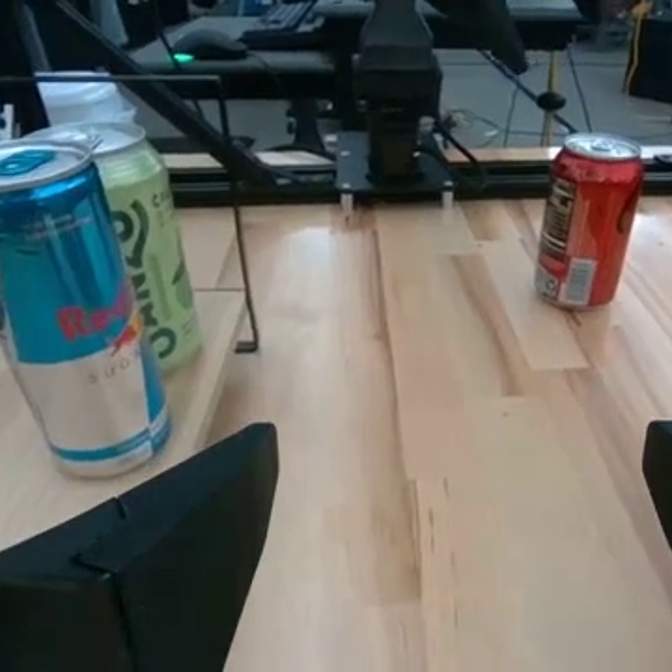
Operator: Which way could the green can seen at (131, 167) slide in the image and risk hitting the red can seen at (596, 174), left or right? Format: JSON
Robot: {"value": "right"}
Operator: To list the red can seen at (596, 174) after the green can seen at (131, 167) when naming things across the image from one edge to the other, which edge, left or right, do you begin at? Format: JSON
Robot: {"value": "left"}
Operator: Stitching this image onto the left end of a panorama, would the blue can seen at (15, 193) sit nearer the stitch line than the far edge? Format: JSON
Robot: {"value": "no"}
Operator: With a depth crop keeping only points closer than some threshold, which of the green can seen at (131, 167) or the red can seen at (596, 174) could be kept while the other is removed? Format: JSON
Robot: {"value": "the green can"}
